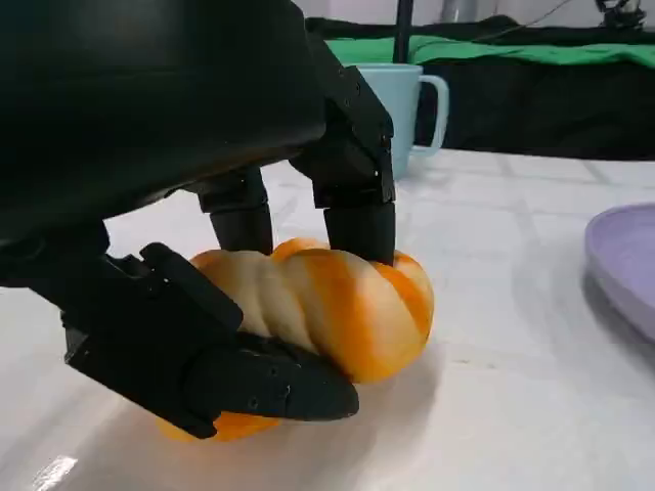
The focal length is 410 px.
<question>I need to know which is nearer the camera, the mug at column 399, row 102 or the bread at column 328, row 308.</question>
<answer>bread</answer>
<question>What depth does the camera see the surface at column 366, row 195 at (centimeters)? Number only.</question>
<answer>13.3</answer>
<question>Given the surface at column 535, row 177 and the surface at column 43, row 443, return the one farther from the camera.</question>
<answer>surface at column 535, row 177</answer>
